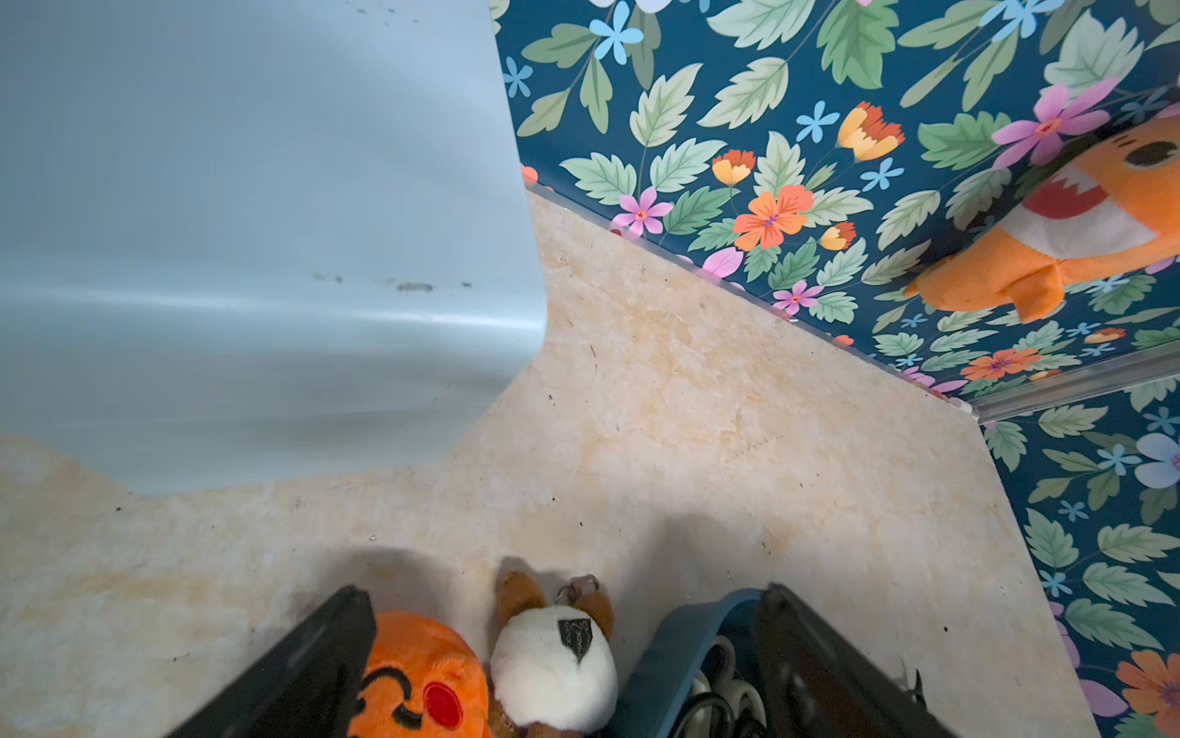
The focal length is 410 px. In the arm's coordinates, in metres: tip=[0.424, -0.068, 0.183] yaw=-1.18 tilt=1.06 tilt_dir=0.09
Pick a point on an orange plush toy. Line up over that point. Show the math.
Orange plush toy: at (422, 684)
Spot straight below the gripper: (426, 614)
Error right in the picture ≈ -0.008 m
Error up in the picture ≈ -0.024 m
Picture right, in the arm's axes = (cos(yaw), sin(yaw)) = (cos(-1.18), sin(-1.18)) = (0.381, -0.925)
Picture up, in the arm's axes = (-sin(yaw), cos(yaw)) = (0.925, 0.381)
Move = error right × picture right + error up × picture up = -0.008 × (0.381, -0.925) + (-0.024) × (0.925, 0.381) = (-0.025, -0.002) m
New position = tip + move = (0.424, -0.068) + (-0.025, -0.002) = (0.399, -0.070) m
Length of the move = √((-0.025)² + (-0.002)²) = 0.025 m
Lined up to begin with (within 0.02 m)? 0.025 ≥ 0.02, so no
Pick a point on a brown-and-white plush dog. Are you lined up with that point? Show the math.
Brown-and-white plush dog: at (551, 665)
Spot straight below the gripper: (426, 614)
Error right in the picture ≈ 0.058 m
Error up in the picture ≈ -0.022 m
Picture right, in the arm's axes = (cos(yaw), sin(yaw)) = (cos(-1.18), sin(-1.18)) = (0.381, -0.925)
Picture up, in the arm's axes = (-sin(yaw), cos(yaw)) = (0.925, 0.381)
Move = error right × picture right + error up × picture up = 0.058 × (0.381, -0.925) + (-0.022) × (0.925, 0.381) = (0.002, -0.062) m
New position = tip + move = (0.424, -0.068) + (0.002, -0.062) = (0.426, -0.130) m
Length of the move = √(0.002² + (-0.062)²) = 0.062 m
Lined up (within 0.02 m)? 0.062 ≥ 0.02, so no
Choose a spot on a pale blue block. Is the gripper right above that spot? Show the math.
Pale blue block: at (256, 222)
Spot straight below the gripper: (426, 614)
Error right in the picture ≈ -0.084 m
Error up in the picture ≈ 0.072 m
Picture right, in the arm's axes = (cos(yaw), sin(yaw)) = (cos(-1.18), sin(-1.18)) = (0.381, -0.925)
Picture up, in the arm's axes = (-sin(yaw), cos(yaw)) = (0.925, 0.381)
Move = error right × picture right + error up × picture up = -0.084 × (0.381, -0.925) + 0.072 × (0.925, 0.381) = (0.035, 0.105) m
New position = tip + move = (0.424, -0.068) + (0.035, 0.105) = (0.459, 0.037) m
Length of the move = √(0.035² + 0.105²) = 0.111 m
Lined up (within 0.02 m)? 0.111 ≥ 0.02, so no
